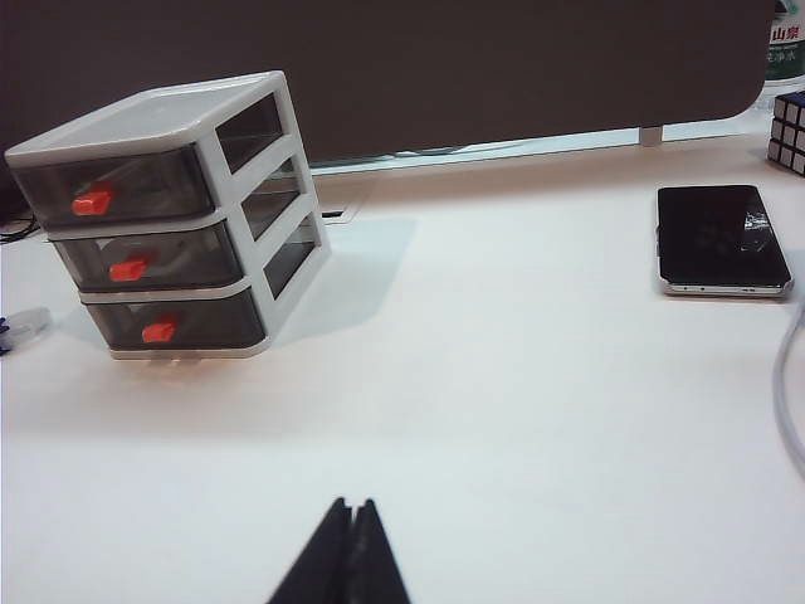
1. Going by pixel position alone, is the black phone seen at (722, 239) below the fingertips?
no
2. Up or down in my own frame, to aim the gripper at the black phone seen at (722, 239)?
down
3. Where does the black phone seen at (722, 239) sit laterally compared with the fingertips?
right: 22.4 centimeters
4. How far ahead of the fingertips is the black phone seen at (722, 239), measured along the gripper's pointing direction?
31.3 centimeters
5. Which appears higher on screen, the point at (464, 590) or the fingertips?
the fingertips
